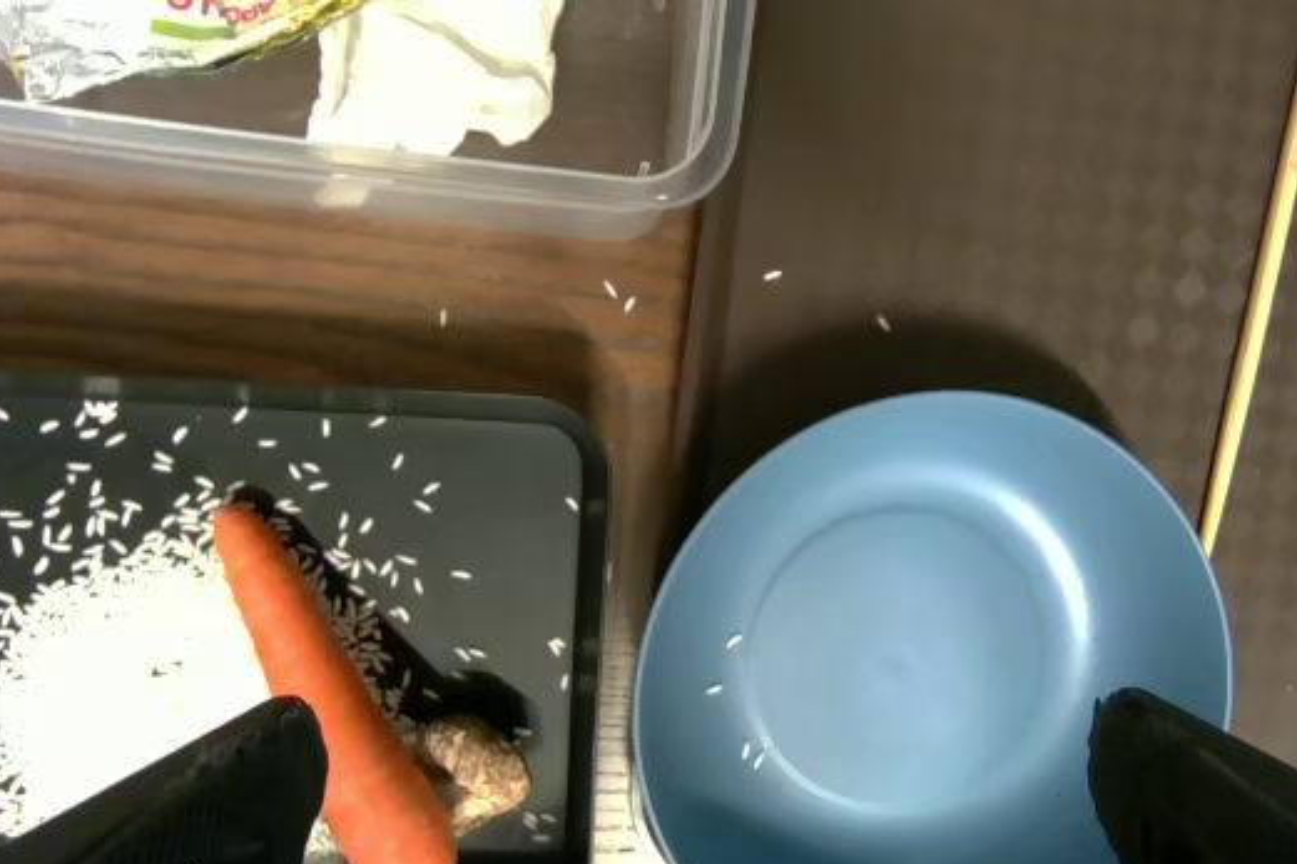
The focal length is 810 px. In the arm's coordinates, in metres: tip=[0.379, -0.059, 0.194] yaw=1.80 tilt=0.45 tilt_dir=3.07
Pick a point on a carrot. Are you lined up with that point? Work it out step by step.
Carrot: at (384, 805)
Spot straight below the gripper: (625, 527)
Offset right in the picture ~ -0.074 m
Offset up in the picture ~ -0.078 m
Picture right, in the arm's axes = (cos(yaw), sin(yaw)) = (cos(1.80), sin(1.80)) = (-0.227, 0.974)
Picture up, in the arm's axes = (-sin(yaw), cos(yaw)) = (-0.974, -0.227)
Move = offset right * picture right + offset up * picture up = -0.074 * (-0.227, 0.974) + (-0.078) * (-0.974, -0.227) = (0.093, -0.054) m
Target = tip + move = (0.379, -0.059) + (0.093, -0.054) = (0.472, -0.113) m
Length of the move = sqrt(0.093**2 + (-0.054)**2) = 0.108 m
Lined up (within 0.02 m)? 0.108 >= 0.02, so no
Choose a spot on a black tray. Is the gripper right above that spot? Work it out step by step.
Black tray: at (511, 451)
Spot straight below the gripper: (625, 527)
Offset right in the picture ~ -0.041 m
Offset up in the picture ~ 0.027 m
Picture right, in the arm's axes = (cos(yaw), sin(yaw)) = (cos(1.80), sin(1.80)) = (-0.227, 0.974)
Picture up, in the arm's axes = (-sin(yaw), cos(yaw)) = (-0.974, -0.227)
Move = offset right * picture right + offset up * picture up = -0.041 * (-0.227, 0.974) + 0.027 * (-0.974, -0.227) = (-0.017, -0.046) m
Target = tip + move = (0.379, -0.059) + (-0.017, -0.046) = (0.362, -0.105) m
Length of the move = sqrt((-0.017)**2 + (-0.046)**2) = 0.049 m
Lined up (within 0.02 m)? 0.049 >= 0.02, so no
